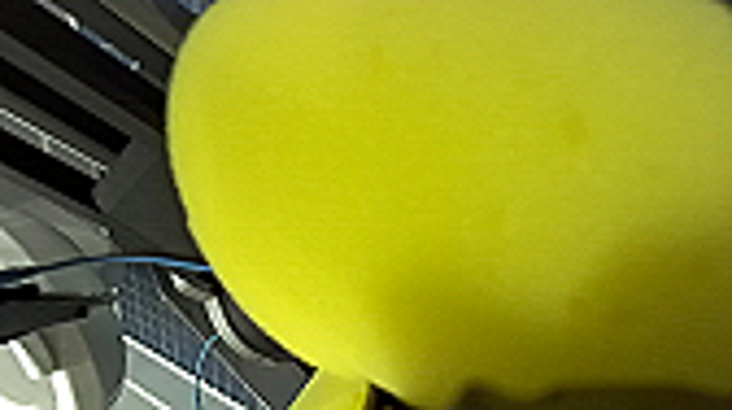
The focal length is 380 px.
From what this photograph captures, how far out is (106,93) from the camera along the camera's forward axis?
176 millimetres

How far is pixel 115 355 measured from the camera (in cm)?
55.9

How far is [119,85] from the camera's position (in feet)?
0.590

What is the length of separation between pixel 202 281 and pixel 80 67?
16.6 centimetres

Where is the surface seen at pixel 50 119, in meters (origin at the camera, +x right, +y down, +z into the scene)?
(-0.200, -0.058, 0.247)

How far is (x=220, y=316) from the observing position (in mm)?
294

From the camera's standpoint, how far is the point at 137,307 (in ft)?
4.060

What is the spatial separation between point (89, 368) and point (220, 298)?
0.378 m

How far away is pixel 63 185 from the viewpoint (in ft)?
0.772

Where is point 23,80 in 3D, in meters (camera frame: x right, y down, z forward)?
(-0.209, -0.081, 0.238)

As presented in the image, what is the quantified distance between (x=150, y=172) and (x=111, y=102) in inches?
1.78

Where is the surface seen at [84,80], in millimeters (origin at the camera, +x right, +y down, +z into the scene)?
(-123, -58, 171)

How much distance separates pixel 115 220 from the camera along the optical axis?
244 millimetres

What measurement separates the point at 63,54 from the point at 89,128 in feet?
0.344

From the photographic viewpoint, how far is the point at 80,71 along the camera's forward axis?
0.560 ft

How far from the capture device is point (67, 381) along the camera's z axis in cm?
51.1
